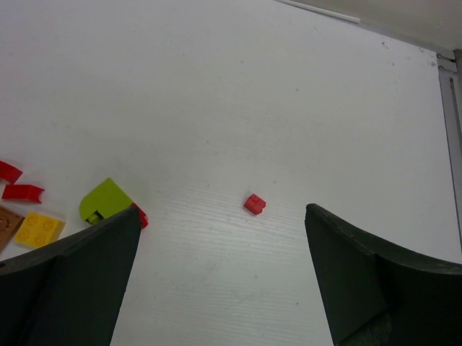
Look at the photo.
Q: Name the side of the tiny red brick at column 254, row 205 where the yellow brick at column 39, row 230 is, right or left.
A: left
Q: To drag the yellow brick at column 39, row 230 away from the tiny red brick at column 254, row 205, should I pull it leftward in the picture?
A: yes
